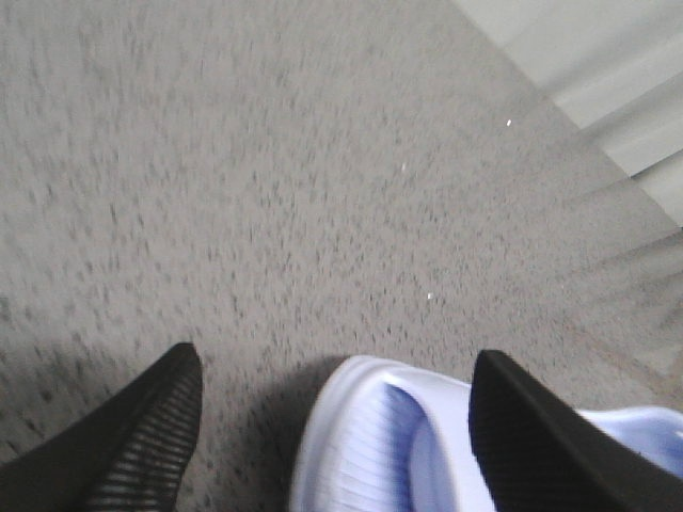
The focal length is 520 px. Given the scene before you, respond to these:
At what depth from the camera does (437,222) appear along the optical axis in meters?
0.318

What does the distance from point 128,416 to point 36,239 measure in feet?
0.325

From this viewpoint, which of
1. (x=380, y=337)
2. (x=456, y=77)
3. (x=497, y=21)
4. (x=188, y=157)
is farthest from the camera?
(x=497, y=21)

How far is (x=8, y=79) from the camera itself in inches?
6.62

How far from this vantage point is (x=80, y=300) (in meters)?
0.159

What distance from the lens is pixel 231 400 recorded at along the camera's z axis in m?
0.181

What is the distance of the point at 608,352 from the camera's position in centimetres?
42.5

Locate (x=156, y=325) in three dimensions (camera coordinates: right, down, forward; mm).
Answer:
(-61, 30, 173)

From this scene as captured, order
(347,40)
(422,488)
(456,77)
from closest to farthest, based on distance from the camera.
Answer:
(422,488) < (347,40) < (456,77)

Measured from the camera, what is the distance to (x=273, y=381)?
0.196 metres

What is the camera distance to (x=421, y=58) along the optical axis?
1.268 feet

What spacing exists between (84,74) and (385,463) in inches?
6.72

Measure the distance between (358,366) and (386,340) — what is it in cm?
5.4

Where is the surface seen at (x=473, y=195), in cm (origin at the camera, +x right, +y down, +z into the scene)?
(9.1, -2.7, 36.5)

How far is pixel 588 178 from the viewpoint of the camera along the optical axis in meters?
0.566

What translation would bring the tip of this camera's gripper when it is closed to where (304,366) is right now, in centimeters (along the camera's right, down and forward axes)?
(-1.4, 1.9, 9.2)

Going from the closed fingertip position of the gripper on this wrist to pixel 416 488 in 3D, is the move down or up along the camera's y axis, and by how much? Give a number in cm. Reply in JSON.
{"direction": "down", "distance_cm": 5.1}

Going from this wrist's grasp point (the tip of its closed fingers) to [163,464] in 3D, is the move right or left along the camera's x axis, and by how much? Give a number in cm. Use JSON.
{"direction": "left", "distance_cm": 2.9}

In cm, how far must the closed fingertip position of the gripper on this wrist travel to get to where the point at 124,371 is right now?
8.0

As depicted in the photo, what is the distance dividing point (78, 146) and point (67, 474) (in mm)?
137

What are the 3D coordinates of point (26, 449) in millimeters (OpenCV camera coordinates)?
(-81, 55, 136)

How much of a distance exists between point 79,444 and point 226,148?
163 mm

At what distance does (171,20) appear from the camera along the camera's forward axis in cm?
22.6

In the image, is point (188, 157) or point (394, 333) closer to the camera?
point (188, 157)

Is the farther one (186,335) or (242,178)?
(242,178)

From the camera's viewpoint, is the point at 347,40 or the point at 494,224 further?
the point at 494,224

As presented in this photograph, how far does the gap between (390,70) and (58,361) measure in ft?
0.878
